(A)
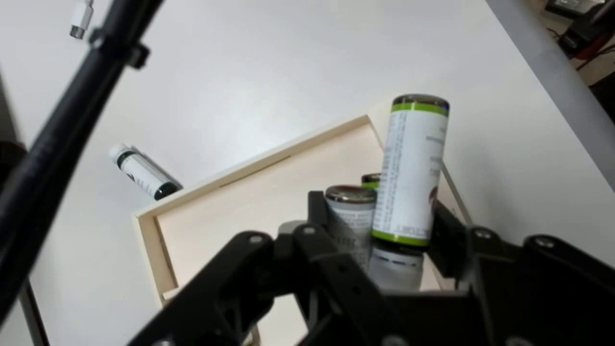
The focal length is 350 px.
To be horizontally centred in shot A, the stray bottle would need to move right.
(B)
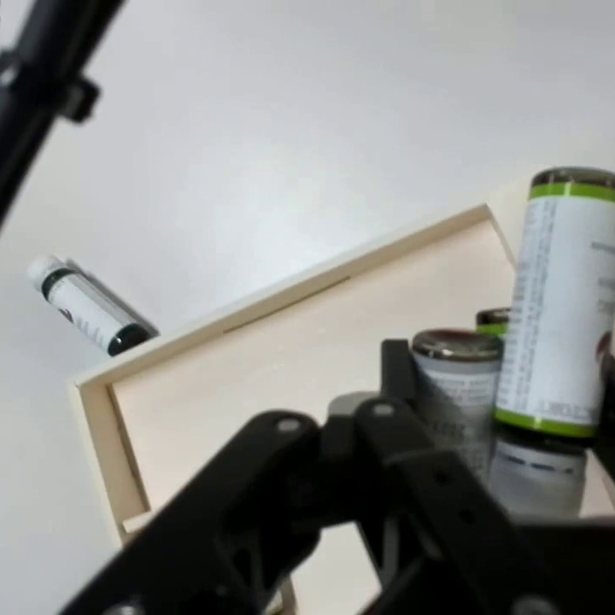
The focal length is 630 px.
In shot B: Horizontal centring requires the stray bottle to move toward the right.
